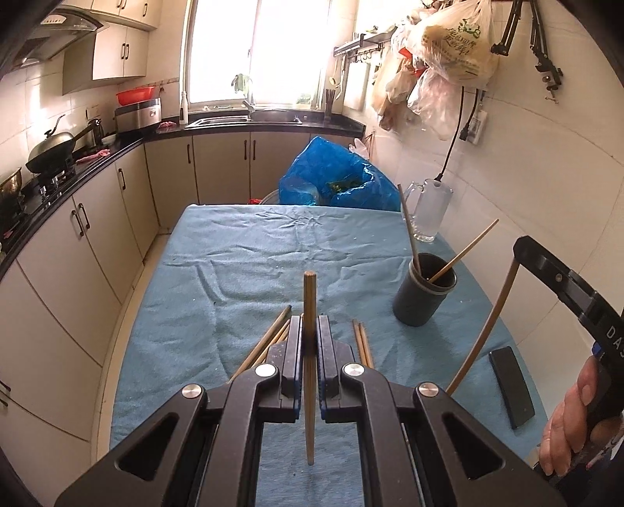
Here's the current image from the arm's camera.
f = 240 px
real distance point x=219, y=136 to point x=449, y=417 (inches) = 60.6
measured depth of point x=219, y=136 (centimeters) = 123.0
